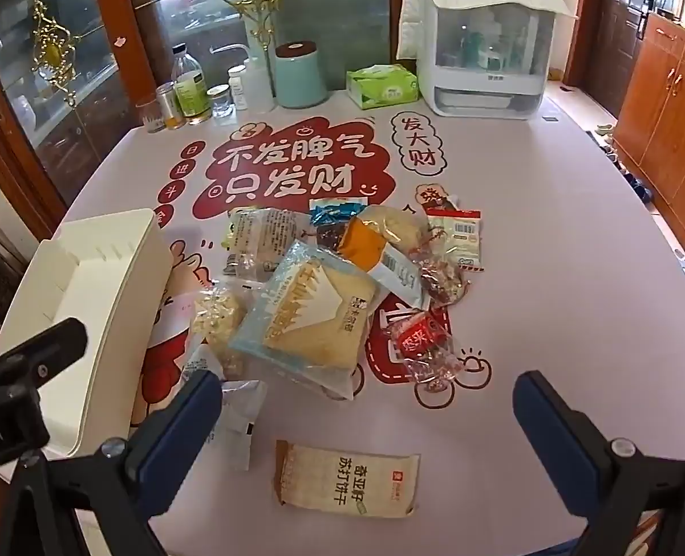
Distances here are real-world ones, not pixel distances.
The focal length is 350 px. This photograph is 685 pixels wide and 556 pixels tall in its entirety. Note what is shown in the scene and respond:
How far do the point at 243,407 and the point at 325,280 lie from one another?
0.502 feet

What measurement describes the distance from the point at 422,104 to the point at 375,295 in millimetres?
506

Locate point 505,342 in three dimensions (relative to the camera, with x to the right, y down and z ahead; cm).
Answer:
(17.1, 6.9, 33.8)

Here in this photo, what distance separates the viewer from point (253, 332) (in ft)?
1.100

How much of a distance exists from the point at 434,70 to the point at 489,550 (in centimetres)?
69.0

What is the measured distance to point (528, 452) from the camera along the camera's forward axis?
0.873 feet

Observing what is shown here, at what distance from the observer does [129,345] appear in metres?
0.331

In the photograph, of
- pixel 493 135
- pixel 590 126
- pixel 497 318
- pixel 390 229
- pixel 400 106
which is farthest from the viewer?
pixel 590 126

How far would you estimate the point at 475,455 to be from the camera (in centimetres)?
27.4

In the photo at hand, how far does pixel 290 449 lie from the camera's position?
0.288 m

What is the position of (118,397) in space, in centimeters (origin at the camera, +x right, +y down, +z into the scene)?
(-23.9, 12.6, 29.9)

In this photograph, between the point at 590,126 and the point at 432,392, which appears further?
the point at 590,126

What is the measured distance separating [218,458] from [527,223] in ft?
1.572

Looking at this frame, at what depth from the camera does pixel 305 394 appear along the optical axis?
0.329 m

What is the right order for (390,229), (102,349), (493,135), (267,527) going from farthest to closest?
(493,135) → (390,229) → (102,349) → (267,527)

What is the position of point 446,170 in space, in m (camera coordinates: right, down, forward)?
(0.163, -0.170, 0.515)

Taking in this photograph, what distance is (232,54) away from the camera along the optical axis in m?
0.672

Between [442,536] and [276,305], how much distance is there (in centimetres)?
27.2

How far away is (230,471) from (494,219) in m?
0.445

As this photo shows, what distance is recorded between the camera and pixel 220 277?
42.5 centimetres

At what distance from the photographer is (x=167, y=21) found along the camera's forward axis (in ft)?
1.893

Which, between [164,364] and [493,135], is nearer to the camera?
[164,364]
